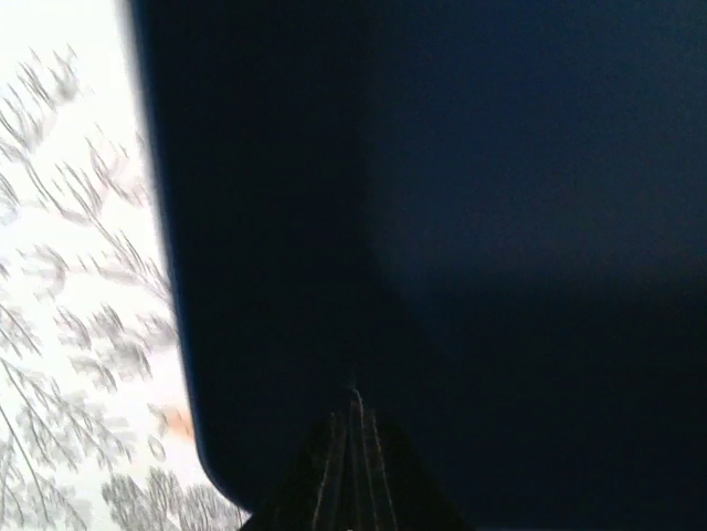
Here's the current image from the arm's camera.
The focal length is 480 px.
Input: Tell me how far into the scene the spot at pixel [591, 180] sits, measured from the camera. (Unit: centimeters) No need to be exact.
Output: 13 cm.
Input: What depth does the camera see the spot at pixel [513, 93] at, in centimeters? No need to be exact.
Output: 12 cm.
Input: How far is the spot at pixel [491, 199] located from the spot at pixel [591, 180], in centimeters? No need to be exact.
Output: 3 cm.
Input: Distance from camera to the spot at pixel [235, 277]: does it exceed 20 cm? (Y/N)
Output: N.
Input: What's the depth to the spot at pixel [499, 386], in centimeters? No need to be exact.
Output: 15 cm.
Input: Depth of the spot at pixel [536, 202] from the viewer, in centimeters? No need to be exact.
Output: 13 cm.
